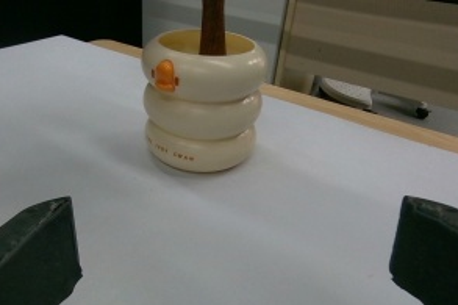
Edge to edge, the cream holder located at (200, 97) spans 9.5 cm.
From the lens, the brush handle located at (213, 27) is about 27.4 cm away.
